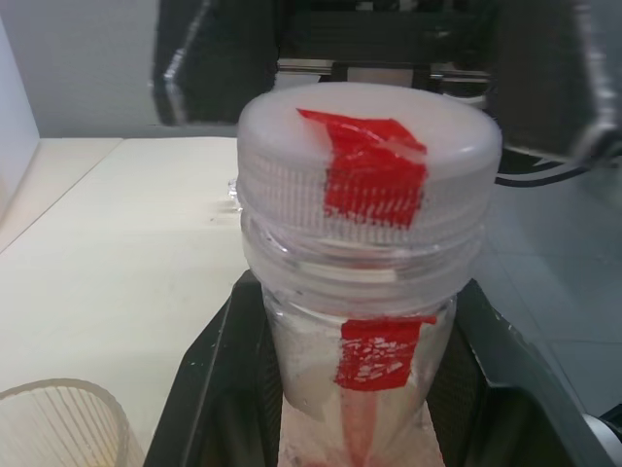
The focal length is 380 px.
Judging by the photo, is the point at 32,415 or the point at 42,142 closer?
the point at 32,415

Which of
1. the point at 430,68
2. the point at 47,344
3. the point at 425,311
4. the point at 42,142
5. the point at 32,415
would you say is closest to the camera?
the point at 425,311

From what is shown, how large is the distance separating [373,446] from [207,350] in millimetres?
35

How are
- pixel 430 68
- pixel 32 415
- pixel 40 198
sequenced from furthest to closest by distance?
pixel 40 198, pixel 32 415, pixel 430 68

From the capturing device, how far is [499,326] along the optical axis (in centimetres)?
6.0

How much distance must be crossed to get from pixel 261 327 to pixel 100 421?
0.115m

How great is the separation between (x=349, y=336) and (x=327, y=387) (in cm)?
1.2

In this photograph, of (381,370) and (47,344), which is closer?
(381,370)

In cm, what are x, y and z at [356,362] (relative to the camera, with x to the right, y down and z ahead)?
(0.7, 1.9, 5.7)

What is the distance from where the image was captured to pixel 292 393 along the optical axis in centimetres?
6.8

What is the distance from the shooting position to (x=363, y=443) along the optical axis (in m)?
0.068

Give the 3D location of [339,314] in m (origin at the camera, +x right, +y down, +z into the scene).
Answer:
(0.004, 0.012, 0.054)

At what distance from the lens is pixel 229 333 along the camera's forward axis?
0.061 m

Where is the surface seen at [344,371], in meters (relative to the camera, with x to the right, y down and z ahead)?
(0.005, 0.021, 0.058)

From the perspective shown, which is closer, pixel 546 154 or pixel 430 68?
pixel 546 154

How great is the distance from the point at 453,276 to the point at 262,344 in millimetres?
30

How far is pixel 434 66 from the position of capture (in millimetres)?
84

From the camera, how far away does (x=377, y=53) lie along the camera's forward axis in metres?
0.084

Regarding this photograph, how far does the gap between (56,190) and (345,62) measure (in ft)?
1.607

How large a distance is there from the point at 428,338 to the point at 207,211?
15.11 inches

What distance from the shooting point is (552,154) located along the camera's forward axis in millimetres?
61

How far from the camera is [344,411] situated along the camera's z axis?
0.063m

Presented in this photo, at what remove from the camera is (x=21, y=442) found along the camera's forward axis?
0.446ft
